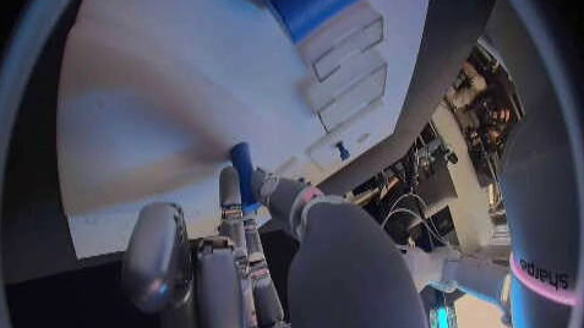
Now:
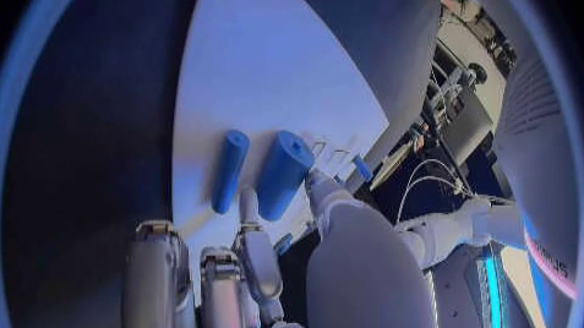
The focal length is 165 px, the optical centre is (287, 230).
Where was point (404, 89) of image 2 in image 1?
[420, 102]
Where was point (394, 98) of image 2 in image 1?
[412, 102]
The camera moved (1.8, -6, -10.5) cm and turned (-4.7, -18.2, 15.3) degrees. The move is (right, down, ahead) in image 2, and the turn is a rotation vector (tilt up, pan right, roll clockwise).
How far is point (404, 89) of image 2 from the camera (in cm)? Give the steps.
In image 1: (420, 102)
Lens distortion: too large to triangulate
Depth ≈ 21.9 cm
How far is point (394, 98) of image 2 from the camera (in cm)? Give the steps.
In image 1: (412, 102)
Lens distortion: too large to triangulate
Depth ≈ 22.1 cm
